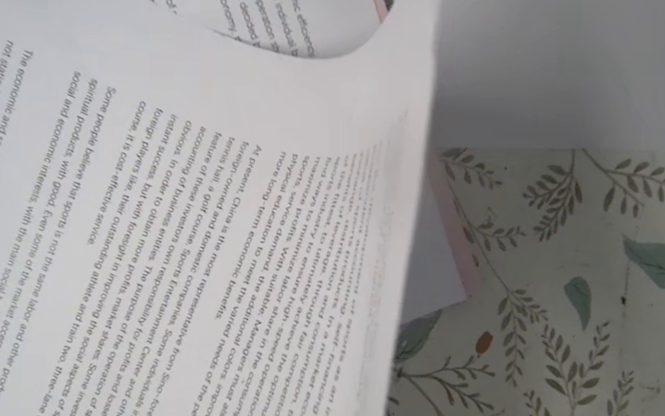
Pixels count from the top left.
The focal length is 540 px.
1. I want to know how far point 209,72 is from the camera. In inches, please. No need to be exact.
9
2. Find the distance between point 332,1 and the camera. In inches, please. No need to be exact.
9
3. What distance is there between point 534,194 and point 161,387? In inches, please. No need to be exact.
7
